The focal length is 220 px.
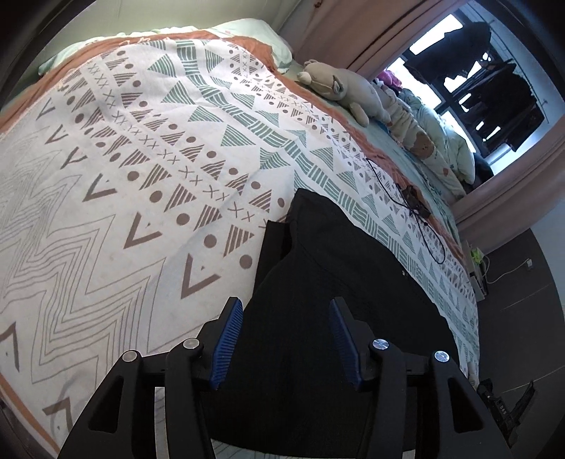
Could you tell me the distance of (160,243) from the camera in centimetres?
19.2

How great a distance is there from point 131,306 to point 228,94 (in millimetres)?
470

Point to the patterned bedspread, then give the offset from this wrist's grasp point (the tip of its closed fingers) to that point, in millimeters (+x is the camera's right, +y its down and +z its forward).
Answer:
(124, 177), offset (-189, -116, 68)

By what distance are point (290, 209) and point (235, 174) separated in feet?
0.311

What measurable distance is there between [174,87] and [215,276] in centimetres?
38.5

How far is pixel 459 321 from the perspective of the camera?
55.9cm

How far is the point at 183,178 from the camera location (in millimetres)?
247

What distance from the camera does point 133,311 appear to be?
0.474ft

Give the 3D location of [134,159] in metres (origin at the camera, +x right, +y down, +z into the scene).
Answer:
(-0.191, -0.110, 0.216)

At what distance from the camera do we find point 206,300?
18.8cm

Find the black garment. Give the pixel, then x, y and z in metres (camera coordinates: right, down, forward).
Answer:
(328,282), at (0.059, 0.049, 0.276)

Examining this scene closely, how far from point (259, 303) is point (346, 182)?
0.365m

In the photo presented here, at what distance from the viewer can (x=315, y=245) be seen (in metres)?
0.290

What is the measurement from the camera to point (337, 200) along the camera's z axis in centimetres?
41.7

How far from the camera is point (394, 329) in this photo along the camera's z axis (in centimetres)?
31.9

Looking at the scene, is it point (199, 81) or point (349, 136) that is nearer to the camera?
point (199, 81)

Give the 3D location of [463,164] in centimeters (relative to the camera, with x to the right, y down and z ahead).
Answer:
(141.9, -64.2, 119.5)

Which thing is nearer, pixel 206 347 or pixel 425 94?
pixel 206 347

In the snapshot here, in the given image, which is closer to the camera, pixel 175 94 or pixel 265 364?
pixel 265 364
